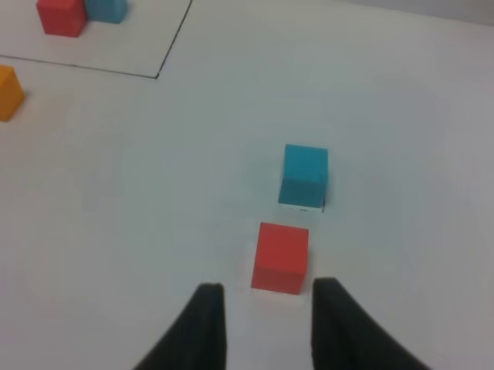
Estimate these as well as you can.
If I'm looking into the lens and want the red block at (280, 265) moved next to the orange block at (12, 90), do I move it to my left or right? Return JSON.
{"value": "right"}
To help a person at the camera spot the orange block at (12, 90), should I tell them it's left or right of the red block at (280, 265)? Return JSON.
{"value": "left"}
